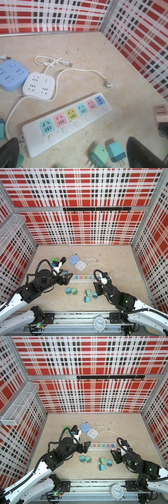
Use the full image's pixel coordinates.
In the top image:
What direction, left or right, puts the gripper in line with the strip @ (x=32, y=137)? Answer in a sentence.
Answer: Relative to my fingers, the strip @ (x=32, y=137) is on my left.
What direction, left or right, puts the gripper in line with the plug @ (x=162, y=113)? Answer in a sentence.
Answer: Relative to my fingers, the plug @ (x=162, y=113) is on my right.
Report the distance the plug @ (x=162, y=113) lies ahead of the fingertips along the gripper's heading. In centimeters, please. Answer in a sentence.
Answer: Only counting the approach direction, the plug @ (x=162, y=113) is forward of the fingertip plane by 10 cm.
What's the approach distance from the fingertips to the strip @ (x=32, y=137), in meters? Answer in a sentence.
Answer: The approach depth from the fingertips to the strip @ (x=32, y=137) is about 0.13 m.
